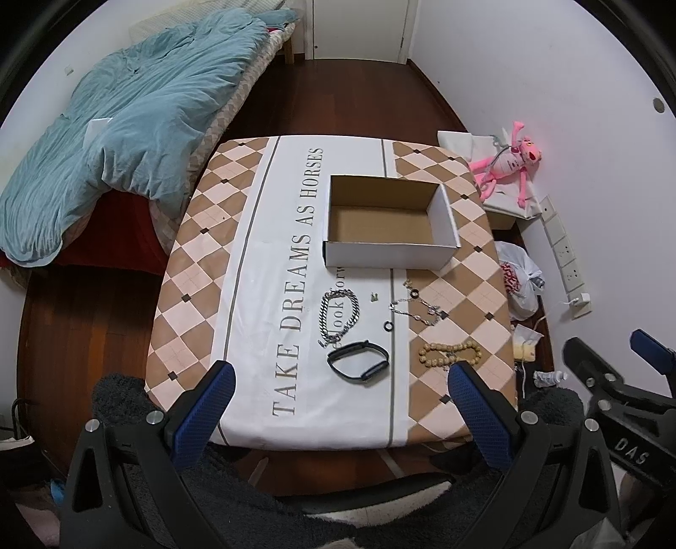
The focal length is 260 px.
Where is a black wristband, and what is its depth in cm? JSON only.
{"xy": [355, 347], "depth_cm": 33.0}
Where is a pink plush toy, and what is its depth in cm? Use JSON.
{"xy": [512, 158], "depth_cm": 72.2}
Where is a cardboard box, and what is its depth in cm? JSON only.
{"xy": [381, 221], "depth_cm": 40.9}
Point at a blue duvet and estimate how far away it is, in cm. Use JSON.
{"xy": [144, 149], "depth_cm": 33.4}
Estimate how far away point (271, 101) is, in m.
1.318
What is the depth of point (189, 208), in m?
0.414
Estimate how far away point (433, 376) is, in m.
0.321
